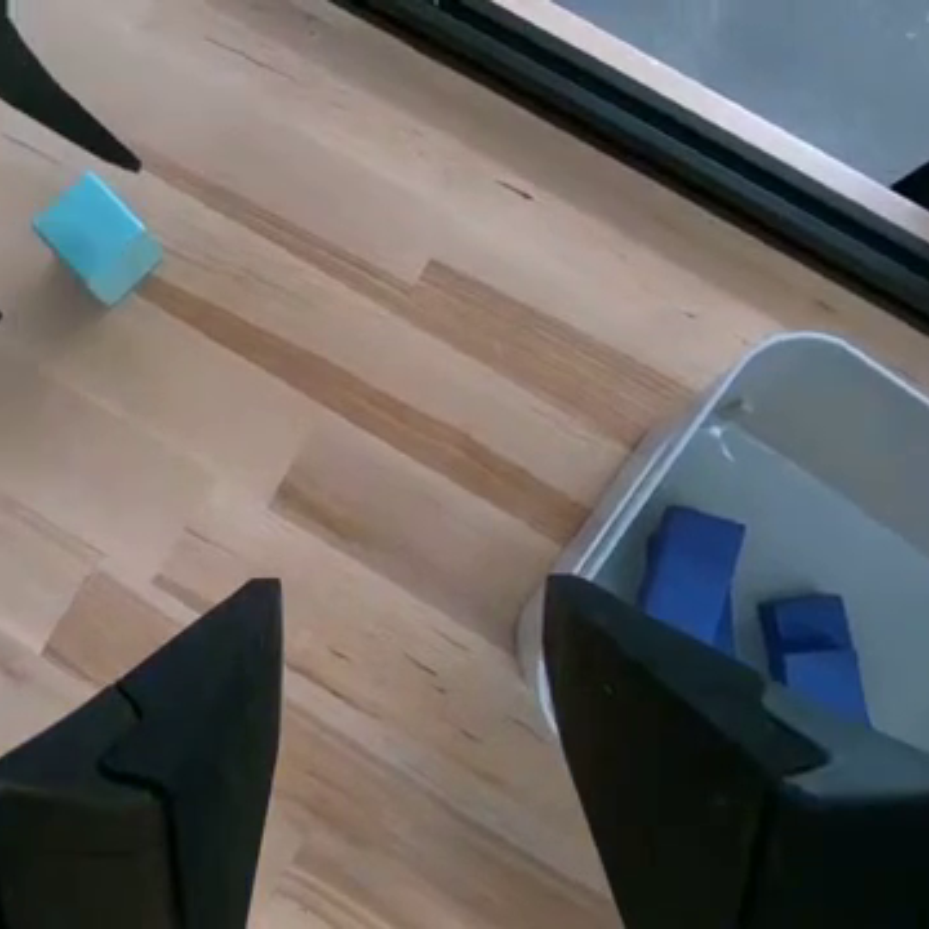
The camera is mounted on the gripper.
Which has fewer pixel columns between it and the image's left edge: the small teal block at pixel (89, 228) or the blue-purple block at pixel (698, 540)?
Answer: The small teal block
In the picture, is moving to the small teal block at pixel (89, 228) from the centre a move towards or away from the right edge?
Answer: Away from
If detections are sorted by top-left-origin y in ascending order, which comes first, the small teal block at pixel (89, 228) or the blue-purple block at pixel (698, 540)?
Answer: The small teal block
